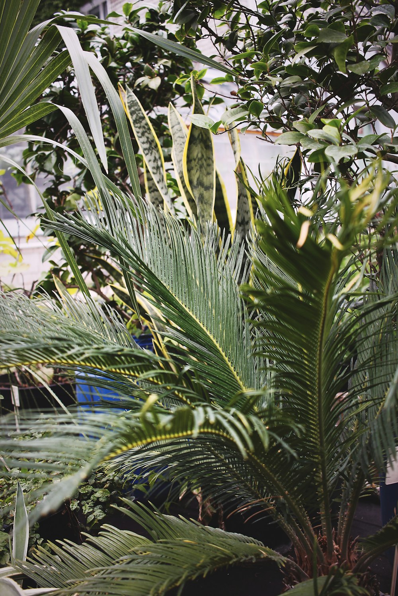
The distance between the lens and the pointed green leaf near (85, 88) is five feet.
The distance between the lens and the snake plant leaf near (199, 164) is seven feet.
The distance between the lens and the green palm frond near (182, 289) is five feet.
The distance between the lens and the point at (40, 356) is four feet.
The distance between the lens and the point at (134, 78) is nine feet.
